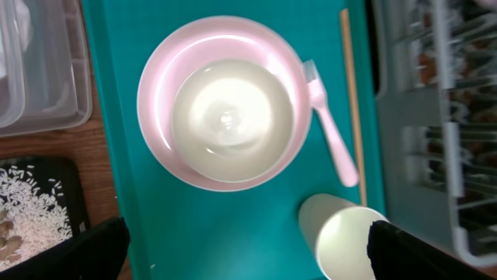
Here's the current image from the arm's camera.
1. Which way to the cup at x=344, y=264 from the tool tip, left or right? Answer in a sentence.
To reach the cup at x=344, y=264, the hand has to go right.
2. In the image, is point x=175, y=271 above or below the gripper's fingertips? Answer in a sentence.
Point x=175, y=271 appears below the gripper's fingertips in the image.
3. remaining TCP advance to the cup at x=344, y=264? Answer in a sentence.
In the gripper's forward direction, the gap from the tips to the cup at x=344, y=264 measures 9.4 cm.
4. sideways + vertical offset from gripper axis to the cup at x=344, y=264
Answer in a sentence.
To center the cup at x=344, y=264 on the tool axis, the gripper moves 9.2 cm to the right and 14.2 cm down.
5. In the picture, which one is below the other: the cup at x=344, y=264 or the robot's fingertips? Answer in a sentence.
The cup at x=344, y=264 appears below the robot's fingertips in the picture.
